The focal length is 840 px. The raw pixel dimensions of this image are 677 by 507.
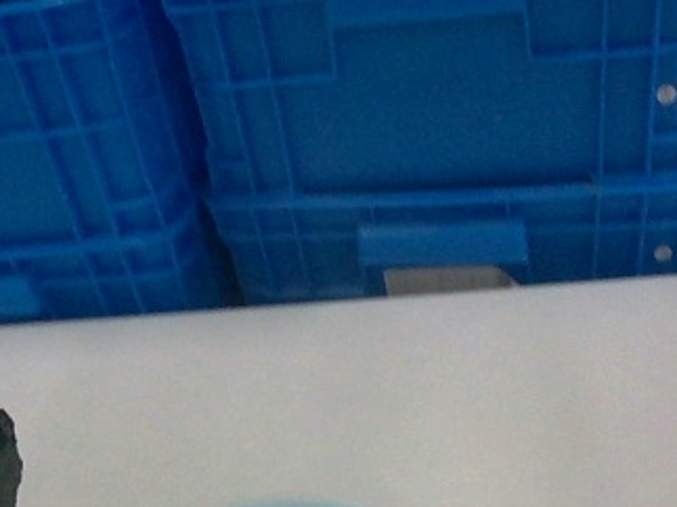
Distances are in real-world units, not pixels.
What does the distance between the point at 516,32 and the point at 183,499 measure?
30.3 centimetres

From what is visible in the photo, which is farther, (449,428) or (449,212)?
(449,212)

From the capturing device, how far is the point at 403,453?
42.0 cm

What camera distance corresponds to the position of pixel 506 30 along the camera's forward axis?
1.518 feet

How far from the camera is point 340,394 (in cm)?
46.0

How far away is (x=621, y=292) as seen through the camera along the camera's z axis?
502 mm

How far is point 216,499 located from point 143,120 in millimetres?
225

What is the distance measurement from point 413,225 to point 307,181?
0.072m

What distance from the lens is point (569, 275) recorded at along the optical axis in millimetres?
547

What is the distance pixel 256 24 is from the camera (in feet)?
1.553

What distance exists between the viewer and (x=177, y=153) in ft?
1.727

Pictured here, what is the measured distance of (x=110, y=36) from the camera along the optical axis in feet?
1.484

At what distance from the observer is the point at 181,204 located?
534 mm

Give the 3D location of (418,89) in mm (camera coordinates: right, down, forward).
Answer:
(45, -95, 487)

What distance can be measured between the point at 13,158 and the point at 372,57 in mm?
224

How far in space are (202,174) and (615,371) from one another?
0.282 metres

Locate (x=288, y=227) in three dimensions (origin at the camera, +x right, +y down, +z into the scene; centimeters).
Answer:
(-3.4, -1.7, 54.8)

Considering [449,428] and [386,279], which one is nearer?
[449,428]

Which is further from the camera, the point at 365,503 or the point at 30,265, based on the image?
the point at 30,265

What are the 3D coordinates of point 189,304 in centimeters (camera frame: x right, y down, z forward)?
(-10.1, 3.5, 56.0)

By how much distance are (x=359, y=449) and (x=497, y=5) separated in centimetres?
24.2
